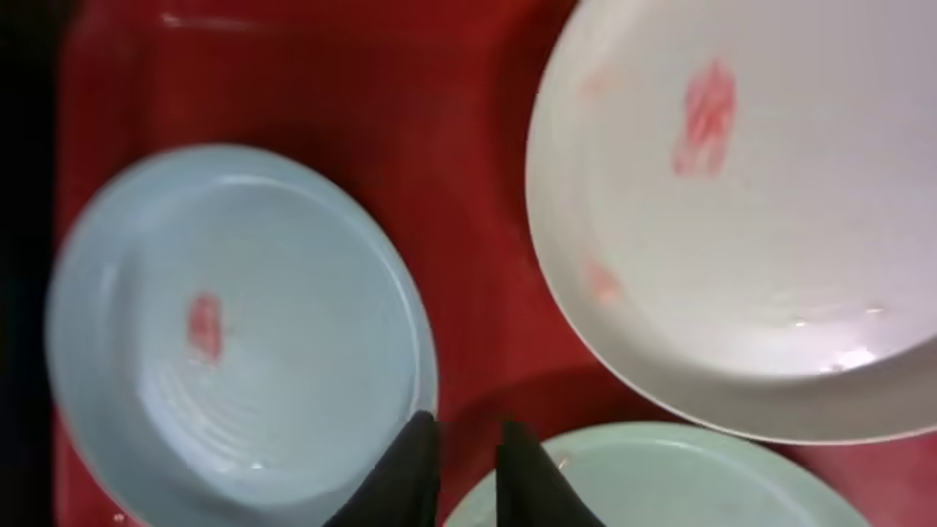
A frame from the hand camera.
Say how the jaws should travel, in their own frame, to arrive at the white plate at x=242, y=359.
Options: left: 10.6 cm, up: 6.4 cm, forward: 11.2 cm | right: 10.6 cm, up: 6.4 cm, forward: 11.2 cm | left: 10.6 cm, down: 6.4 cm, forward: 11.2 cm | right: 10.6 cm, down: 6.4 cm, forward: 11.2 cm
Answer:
left: 10.6 cm, down: 6.4 cm, forward: 11.2 cm
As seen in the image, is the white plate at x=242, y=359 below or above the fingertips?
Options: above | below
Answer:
above
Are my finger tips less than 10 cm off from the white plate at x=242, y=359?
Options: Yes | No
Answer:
No
